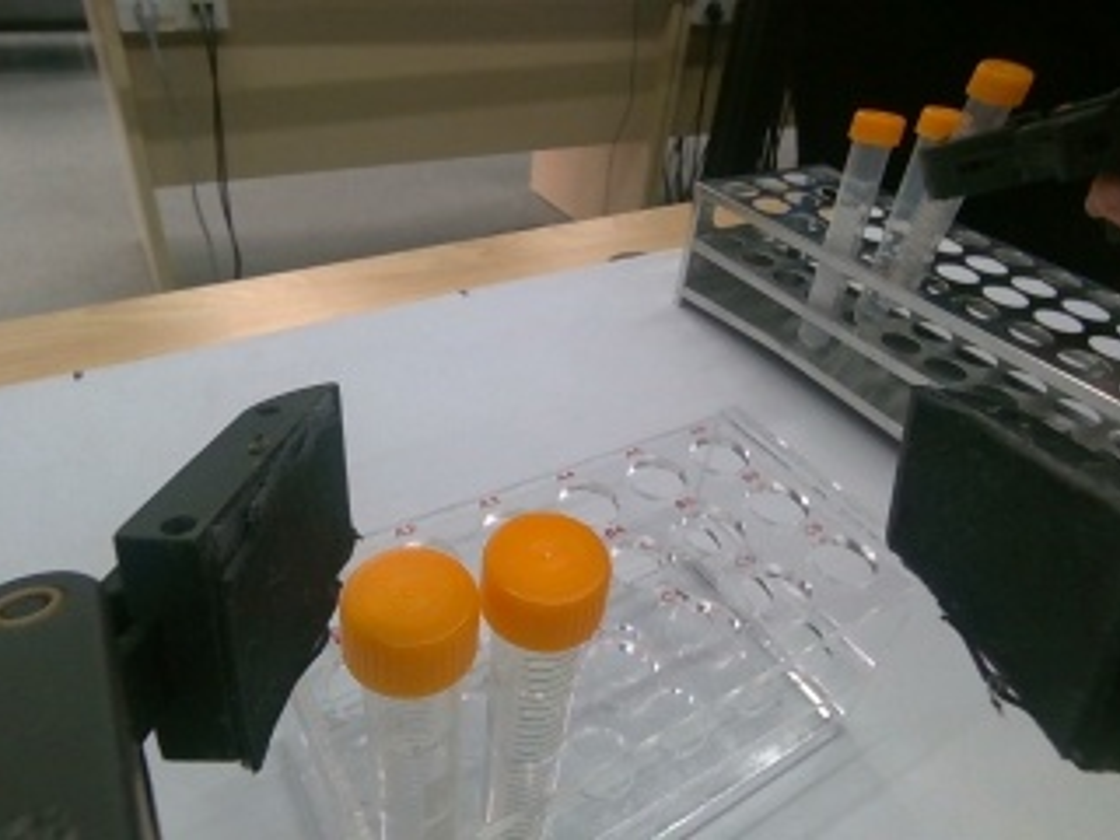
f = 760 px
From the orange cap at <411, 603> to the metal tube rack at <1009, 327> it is 0.290 meters.
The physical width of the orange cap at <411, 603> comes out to 0.020 meters.
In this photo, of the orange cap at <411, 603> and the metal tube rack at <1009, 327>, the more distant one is the metal tube rack.
